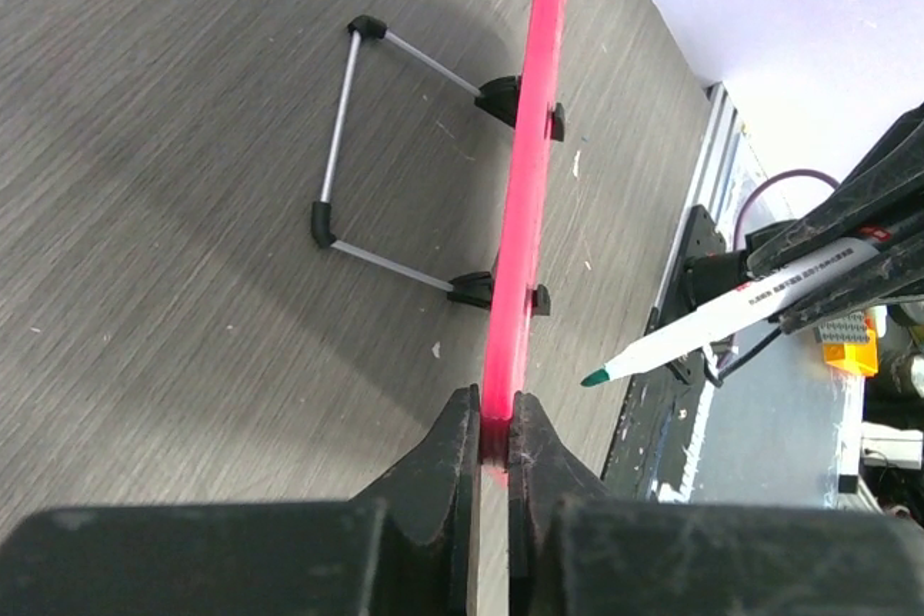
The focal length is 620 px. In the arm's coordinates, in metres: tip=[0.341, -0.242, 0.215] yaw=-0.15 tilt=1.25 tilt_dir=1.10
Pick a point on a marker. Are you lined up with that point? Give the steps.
Marker: at (771, 292)
Where the gripper would land, going straight down: (204, 439)
Offset right in the image ≈ 0.045 m
Offset up in the image ≈ 0.026 m
Image right, in the arm's axes = (cos(yaw), sin(yaw)) = (cos(-0.15), sin(-0.15)) = (0.989, -0.149)
Image up, in the arm's axes = (-sin(yaw), cos(yaw)) = (0.149, 0.989)
Move = offset right · image right + offset up · image up = 0.045 · (0.989, -0.149) + 0.026 · (0.149, 0.989) = (0.048, 0.019) m
Target = tip + move = (0.341, -0.242) + (0.048, 0.019) = (0.389, -0.223) m
Distance to move = √(0.048² + 0.019²) = 0.052 m
Lined up (within 0.02 m)? 0.052 ≥ 0.02, so no
